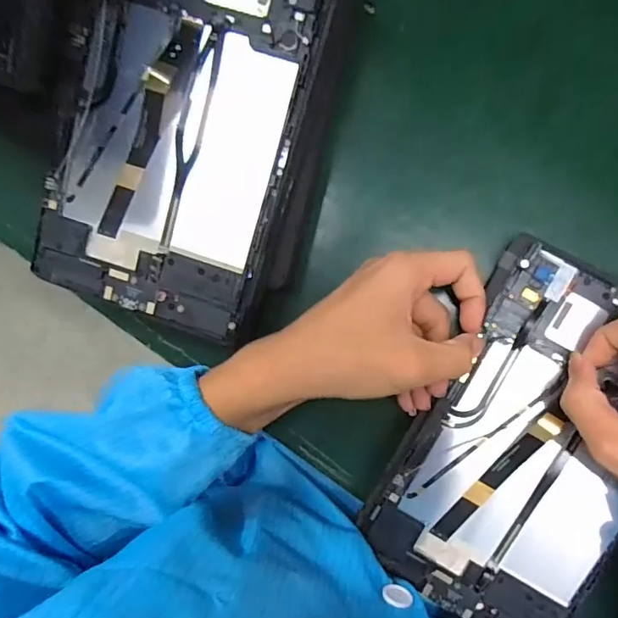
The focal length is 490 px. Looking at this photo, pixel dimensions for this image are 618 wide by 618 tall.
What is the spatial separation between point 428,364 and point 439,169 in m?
0.157

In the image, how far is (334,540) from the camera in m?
0.297

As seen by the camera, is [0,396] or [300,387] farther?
[0,396]

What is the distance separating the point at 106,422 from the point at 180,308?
0.086m

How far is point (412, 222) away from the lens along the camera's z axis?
365mm

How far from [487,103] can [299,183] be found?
14.1cm

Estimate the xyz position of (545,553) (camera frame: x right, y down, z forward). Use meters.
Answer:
(0.254, 0.263, 0.465)

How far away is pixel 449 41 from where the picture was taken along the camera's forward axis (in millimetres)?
351

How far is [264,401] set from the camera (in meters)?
0.288

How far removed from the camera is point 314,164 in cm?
34.9

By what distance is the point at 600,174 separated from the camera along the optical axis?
1.078ft

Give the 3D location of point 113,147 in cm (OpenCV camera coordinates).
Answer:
(-12.4, -10.0, 34.9)

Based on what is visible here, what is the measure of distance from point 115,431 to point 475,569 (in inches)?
9.83

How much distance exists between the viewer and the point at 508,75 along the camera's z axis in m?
0.345

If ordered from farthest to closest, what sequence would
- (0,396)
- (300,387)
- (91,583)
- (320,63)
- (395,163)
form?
(0,396) → (395,163) → (320,63) → (300,387) → (91,583)

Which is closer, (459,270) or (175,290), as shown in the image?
(459,270)

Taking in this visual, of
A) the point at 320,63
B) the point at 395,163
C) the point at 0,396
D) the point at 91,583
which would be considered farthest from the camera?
the point at 0,396

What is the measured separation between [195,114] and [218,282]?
0.339 feet

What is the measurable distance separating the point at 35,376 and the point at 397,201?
134.4 centimetres

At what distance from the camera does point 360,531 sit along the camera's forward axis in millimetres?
313

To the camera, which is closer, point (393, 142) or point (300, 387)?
point (300, 387)

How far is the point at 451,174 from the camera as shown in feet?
1.173

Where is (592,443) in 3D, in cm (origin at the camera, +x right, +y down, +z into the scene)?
(16.2, 7.7, 25.5)
